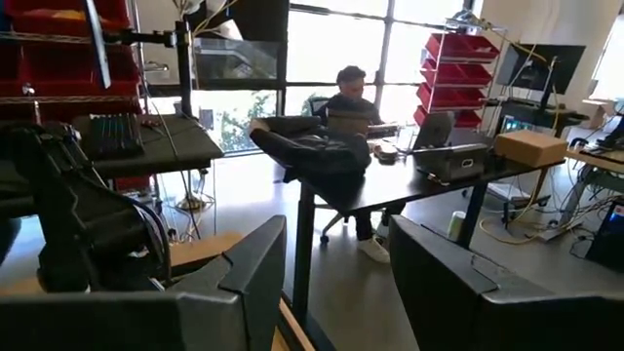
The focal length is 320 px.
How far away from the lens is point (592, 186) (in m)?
2.654

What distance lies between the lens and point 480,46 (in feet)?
14.061

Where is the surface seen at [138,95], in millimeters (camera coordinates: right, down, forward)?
(-1170, -545, 2125)

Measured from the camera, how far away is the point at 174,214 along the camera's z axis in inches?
99.06

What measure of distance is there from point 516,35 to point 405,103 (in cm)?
161.2

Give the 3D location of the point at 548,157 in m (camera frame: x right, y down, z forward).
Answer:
(1.224, -0.094, 1.621)

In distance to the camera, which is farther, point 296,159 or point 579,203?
point 579,203

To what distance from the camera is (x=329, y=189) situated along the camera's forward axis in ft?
3.887

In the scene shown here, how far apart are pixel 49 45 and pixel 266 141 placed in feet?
5.085

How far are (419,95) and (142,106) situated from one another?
366.8 cm

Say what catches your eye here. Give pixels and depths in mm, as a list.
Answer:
- desk (398, 183): 1276 mm

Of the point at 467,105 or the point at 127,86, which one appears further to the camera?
the point at 467,105

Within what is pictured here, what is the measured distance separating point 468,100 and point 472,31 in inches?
35.90

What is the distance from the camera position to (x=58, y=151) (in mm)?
417

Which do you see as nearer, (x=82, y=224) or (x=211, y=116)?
(x=82, y=224)

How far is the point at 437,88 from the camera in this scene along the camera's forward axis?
428.3 cm

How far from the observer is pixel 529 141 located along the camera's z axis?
1.616 meters

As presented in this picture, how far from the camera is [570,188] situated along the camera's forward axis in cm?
286.4
